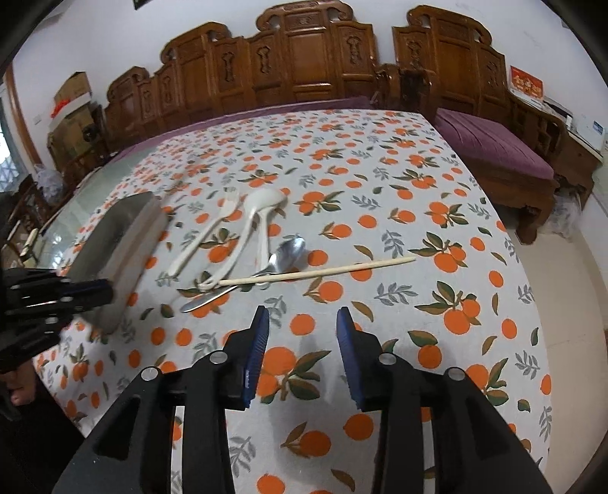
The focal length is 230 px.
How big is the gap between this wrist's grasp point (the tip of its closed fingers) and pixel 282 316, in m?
0.074

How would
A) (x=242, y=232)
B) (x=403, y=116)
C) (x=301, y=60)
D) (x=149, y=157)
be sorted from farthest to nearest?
(x=301, y=60) → (x=149, y=157) → (x=403, y=116) → (x=242, y=232)

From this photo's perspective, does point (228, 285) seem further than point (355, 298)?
Yes

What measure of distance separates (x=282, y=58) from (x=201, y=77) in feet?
1.725

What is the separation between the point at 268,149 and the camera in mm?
427

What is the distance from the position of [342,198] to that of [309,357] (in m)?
0.199

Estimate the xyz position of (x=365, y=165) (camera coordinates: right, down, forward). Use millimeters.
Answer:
(99, -143, 339)

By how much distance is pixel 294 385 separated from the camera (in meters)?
0.159

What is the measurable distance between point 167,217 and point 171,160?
288 millimetres

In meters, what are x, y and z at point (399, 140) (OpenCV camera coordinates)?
(0.193, -0.232, 0.397)

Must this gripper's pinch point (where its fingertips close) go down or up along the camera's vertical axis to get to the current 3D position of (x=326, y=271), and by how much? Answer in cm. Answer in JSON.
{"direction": "up", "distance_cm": 2.2}

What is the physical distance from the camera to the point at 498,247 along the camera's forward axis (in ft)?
0.679

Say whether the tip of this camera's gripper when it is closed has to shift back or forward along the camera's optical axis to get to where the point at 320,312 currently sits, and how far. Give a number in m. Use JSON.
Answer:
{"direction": "forward", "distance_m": 0.068}

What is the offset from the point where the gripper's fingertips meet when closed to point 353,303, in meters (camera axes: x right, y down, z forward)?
(0.044, 0.004, 0.069)

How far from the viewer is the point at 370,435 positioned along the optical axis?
0.412ft

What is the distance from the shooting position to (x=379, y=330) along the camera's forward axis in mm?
178

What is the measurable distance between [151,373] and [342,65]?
4.436ft

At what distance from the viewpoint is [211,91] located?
1079mm

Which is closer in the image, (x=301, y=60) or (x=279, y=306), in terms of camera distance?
(x=279, y=306)

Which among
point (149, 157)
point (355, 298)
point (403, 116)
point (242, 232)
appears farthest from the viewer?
point (149, 157)

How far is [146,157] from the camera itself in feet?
1.937

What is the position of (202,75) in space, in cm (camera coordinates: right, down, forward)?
(-61.3, -111.1, 101.7)

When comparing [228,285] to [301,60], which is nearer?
[228,285]

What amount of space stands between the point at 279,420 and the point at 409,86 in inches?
38.64

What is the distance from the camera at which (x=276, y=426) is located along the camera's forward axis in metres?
0.139

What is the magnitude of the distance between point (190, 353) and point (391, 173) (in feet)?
1.138

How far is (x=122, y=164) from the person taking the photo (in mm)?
646
